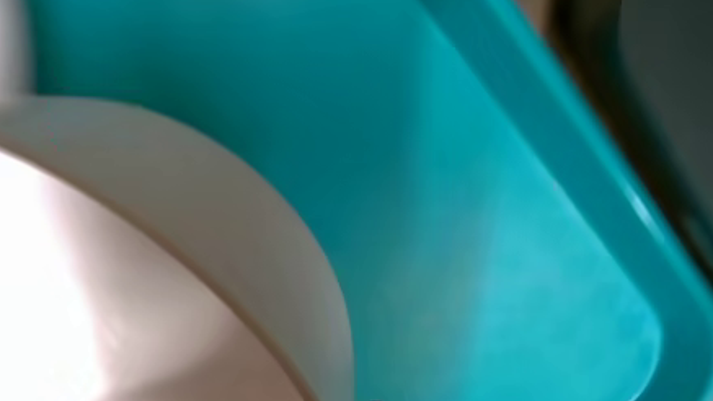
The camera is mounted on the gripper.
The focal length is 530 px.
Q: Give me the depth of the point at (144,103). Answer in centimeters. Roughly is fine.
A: 15 centimeters
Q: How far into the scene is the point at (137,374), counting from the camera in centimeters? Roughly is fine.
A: 14 centimeters
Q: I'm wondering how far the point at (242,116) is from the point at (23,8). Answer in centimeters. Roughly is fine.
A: 6 centimeters
